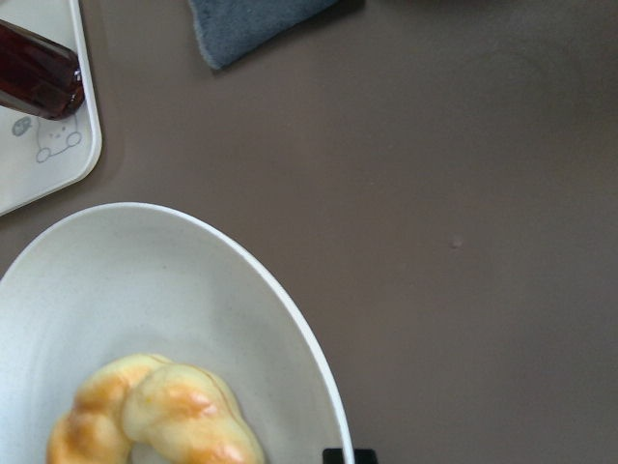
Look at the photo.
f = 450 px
Operator: need distance pixel (98, 225) to pixel (218, 236)
I need it in cm. Answer in JSON.
Robot: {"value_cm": 5.6}
Operator: need distance pixel (168, 422) to pixel (50, 267)
I need it in cm. Answer in JSON.
Robot: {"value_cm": 9.4}
Operator: need distance pixel (240, 317) to pixel (27, 151)
I need it in cm. Answer in JSON.
Robot: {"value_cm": 34.3}
